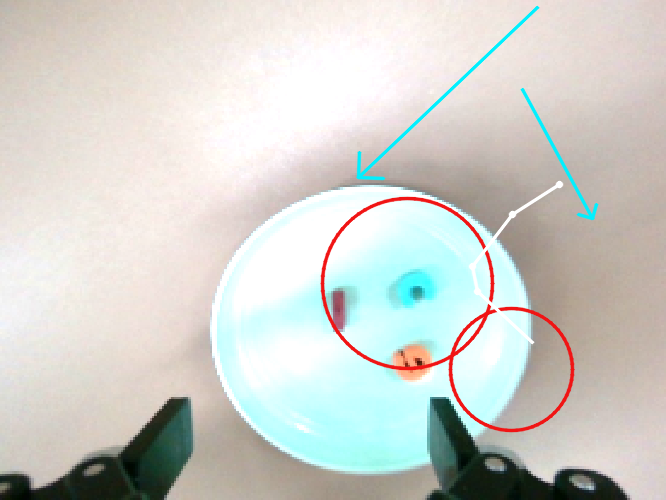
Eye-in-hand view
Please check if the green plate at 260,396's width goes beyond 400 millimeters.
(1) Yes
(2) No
(2)
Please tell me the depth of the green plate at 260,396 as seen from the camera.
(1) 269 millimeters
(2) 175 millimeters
(1)
